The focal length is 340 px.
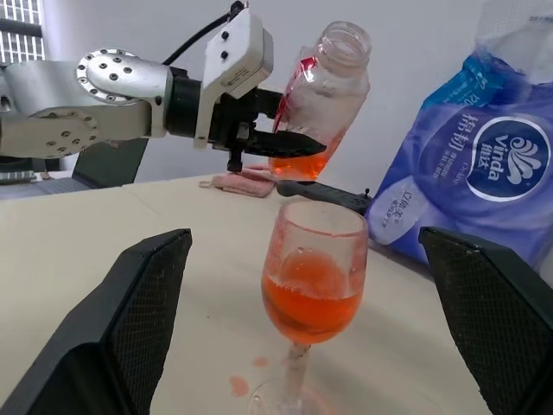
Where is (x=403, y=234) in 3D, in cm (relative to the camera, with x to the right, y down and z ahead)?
(20.8, 4.2, 53.4)

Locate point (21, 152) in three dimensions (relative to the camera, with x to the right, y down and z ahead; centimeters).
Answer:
(-18.6, -4.1, 25.2)

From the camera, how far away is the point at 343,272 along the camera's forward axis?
21.6cm

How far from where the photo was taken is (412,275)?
53.7cm

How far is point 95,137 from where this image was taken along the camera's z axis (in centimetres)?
26.9

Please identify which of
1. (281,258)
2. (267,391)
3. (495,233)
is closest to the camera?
(281,258)

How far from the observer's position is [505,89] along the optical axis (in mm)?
540

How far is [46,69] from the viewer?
0.803 ft

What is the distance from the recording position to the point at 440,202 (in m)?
0.517

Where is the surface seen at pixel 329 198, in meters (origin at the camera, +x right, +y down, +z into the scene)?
(0.117, -0.019, 0.681)

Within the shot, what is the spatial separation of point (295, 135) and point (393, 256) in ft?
1.255

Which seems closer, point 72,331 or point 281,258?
point 72,331

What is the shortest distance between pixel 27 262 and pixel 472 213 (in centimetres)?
60.1

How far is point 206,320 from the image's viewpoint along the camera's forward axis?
36.8cm

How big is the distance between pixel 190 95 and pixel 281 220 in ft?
0.428

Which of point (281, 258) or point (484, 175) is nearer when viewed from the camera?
point (281, 258)

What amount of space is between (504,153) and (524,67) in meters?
0.169

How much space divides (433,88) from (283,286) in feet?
1.928

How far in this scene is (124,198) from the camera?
689 millimetres

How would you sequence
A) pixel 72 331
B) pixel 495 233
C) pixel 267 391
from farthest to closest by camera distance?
pixel 495 233 > pixel 267 391 > pixel 72 331

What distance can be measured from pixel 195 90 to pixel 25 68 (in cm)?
11.9

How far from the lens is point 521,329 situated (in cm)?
6.3

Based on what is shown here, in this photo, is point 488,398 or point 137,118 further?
point 137,118
